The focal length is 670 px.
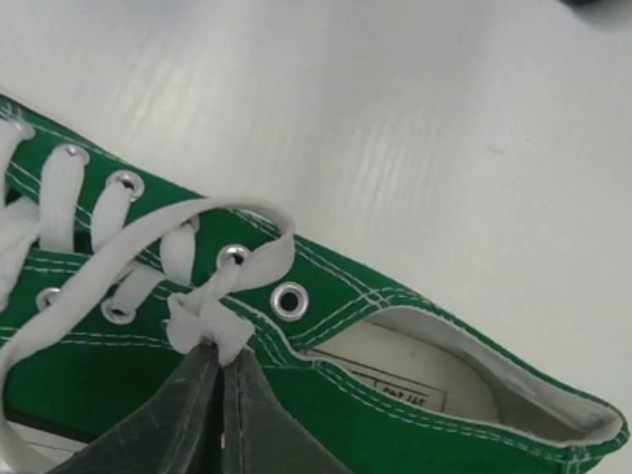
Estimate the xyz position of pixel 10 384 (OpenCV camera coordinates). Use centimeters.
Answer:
(-8.1, 3.9, 16.9)

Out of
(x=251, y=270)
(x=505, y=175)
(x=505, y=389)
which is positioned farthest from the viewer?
(x=505, y=175)

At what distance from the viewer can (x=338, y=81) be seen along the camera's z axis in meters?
0.27

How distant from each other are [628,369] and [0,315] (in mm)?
232

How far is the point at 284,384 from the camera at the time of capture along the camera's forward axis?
17.5cm

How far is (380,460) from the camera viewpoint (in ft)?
0.61

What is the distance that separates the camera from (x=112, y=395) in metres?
0.18

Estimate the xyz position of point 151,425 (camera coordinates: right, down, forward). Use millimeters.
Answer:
(-24, 27, 93)

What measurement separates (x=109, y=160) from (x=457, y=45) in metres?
0.17

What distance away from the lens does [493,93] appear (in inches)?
11.35

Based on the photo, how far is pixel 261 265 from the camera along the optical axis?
0.17 meters

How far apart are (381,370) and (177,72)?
0.13 meters

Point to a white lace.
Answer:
(96, 268)

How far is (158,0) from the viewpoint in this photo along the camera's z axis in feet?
0.81

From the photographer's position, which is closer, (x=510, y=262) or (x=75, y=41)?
(x=75, y=41)

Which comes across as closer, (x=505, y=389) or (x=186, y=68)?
(x=505, y=389)

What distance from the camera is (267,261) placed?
16.6cm
